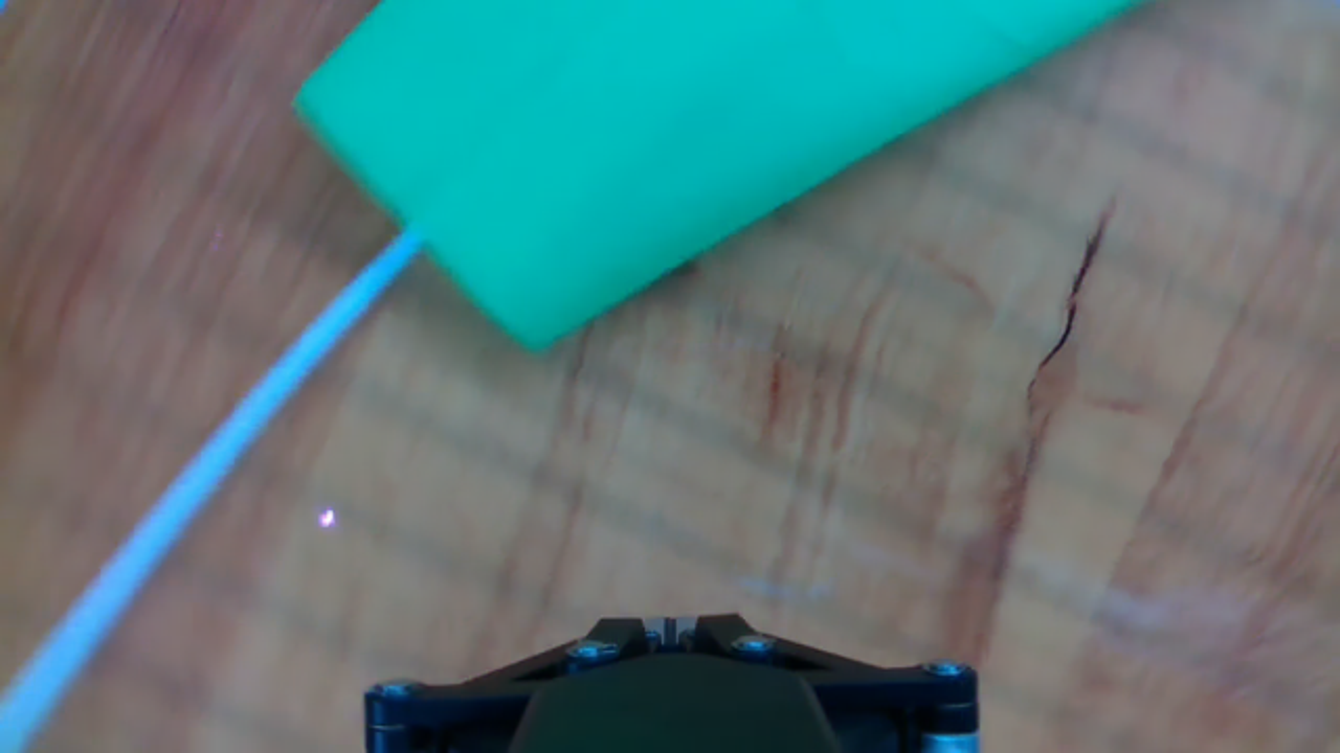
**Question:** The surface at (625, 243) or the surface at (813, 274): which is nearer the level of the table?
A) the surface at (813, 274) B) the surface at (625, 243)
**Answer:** A

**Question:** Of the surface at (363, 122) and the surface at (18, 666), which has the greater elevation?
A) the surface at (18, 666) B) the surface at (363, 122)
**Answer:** B

